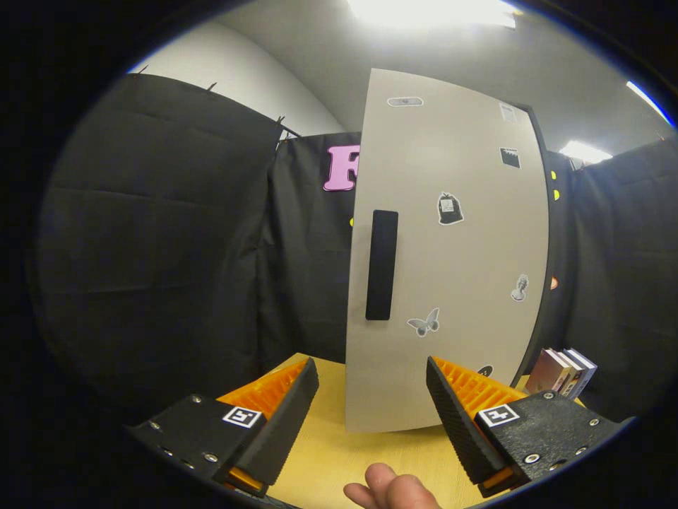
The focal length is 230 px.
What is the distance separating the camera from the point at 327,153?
113.7cm

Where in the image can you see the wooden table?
[335, 452]

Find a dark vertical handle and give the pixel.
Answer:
(382, 265)

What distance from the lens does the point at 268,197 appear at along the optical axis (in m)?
1.127

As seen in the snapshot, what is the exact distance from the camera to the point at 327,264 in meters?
1.016

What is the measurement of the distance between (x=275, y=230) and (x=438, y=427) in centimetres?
109.1

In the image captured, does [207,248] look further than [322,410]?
Yes

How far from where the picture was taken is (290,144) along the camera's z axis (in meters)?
1.187

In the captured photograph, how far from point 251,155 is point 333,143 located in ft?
1.479

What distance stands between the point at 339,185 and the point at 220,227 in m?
0.600

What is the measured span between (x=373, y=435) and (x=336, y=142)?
4.715 feet

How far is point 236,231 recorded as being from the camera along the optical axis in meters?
0.987

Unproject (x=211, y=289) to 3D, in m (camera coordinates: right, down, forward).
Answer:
(-0.545, 0.158, 0.865)

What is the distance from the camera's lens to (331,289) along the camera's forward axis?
3.249 ft

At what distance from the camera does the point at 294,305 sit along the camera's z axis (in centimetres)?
101.0

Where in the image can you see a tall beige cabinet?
[455, 283]

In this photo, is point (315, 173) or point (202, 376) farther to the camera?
point (315, 173)

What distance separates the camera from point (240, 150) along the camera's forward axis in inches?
38.17

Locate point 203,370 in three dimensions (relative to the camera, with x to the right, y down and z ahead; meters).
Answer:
(-0.616, 0.545, 0.749)
